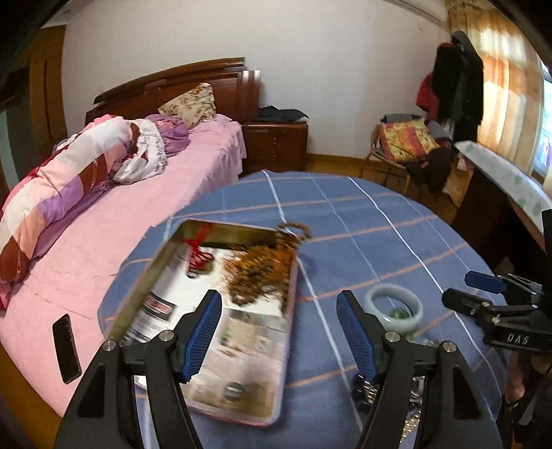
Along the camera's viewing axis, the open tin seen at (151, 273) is 19.4 centimetres out.
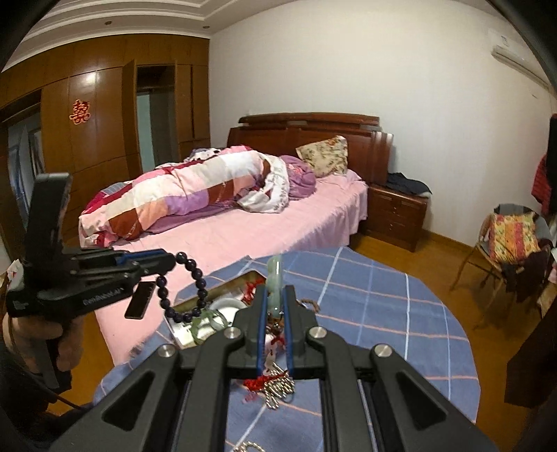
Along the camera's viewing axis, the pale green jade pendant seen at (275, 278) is 11.7 centimetres out.
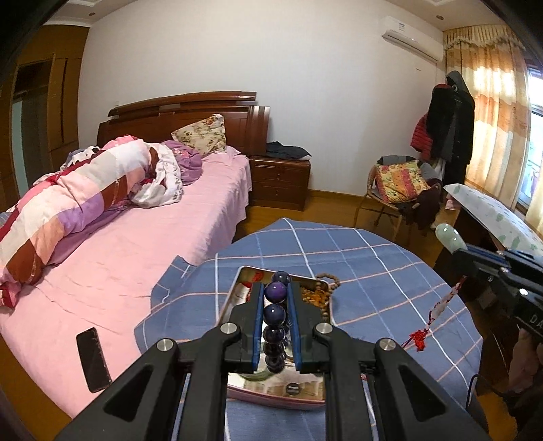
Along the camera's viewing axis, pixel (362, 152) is 200.2 centimetres out.
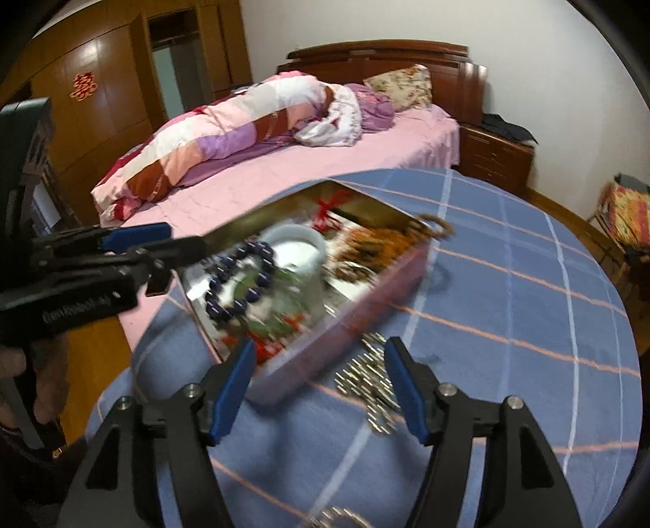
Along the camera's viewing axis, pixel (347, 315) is 15.2 centimetres out.
